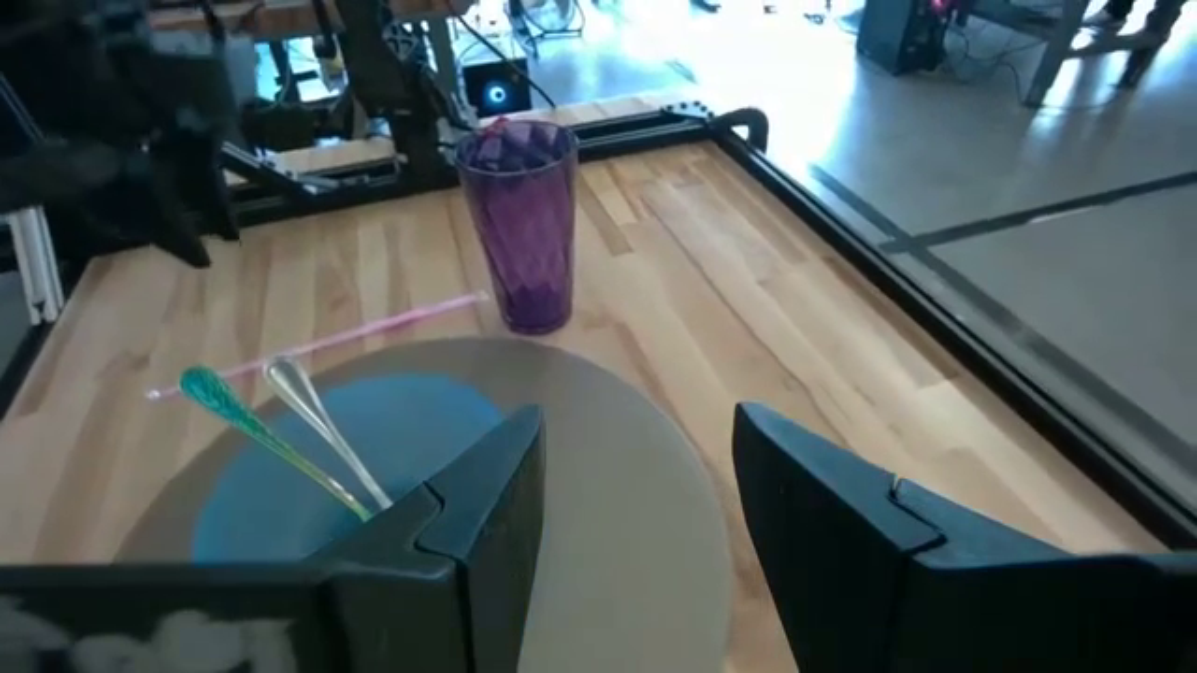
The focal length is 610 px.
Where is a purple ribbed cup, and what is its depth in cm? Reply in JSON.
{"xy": [517, 157], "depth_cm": 47.0}
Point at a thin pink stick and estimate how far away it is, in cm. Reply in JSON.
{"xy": [425, 311], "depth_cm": 55.1}
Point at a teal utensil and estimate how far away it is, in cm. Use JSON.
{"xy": [201, 384], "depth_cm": 35.3}
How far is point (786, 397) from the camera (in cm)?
45.6
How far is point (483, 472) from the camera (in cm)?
7.8
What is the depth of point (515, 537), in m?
0.08
